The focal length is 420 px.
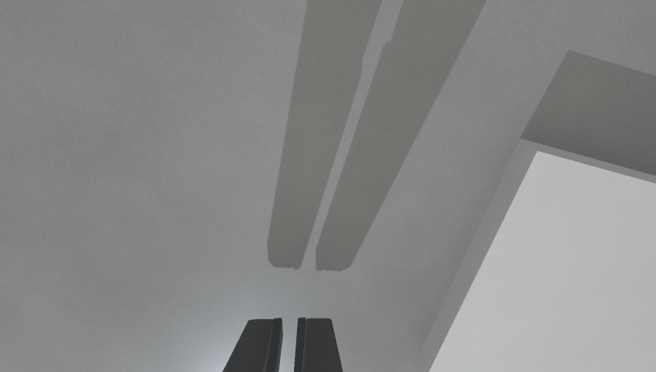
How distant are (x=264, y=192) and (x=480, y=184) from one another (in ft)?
0.184

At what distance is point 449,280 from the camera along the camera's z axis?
121mm

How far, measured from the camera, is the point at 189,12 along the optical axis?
3.71 inches

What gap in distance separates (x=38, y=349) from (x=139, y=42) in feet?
0.345

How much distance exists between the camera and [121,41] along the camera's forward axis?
0.097 m

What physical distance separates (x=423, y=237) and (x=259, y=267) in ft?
0.154

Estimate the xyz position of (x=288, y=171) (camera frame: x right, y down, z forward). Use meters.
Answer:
(-0.010, -0.004, 0.109)

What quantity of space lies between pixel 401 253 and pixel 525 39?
0.061 m

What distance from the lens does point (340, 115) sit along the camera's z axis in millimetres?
102

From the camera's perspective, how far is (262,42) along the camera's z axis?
0.316 ft

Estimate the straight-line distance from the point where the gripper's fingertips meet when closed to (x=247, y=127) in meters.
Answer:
0.056

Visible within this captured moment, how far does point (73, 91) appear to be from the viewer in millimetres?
102

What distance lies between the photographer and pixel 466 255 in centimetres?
11.6

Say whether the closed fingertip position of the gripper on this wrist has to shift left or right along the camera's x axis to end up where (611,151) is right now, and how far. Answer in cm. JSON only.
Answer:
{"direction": "right", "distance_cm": 8.1}

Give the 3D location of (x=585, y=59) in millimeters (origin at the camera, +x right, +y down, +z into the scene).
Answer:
(59, -29, 96)

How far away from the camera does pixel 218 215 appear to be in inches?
4.49

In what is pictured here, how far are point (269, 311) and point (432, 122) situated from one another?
0.236 ft

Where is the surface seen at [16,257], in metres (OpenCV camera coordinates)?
(-0.089, 0.021, 0.121)

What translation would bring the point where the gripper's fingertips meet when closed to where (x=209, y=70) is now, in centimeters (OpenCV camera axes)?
(-1.7, -6.6, -1.9)

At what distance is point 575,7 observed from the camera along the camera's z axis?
0.092 meters
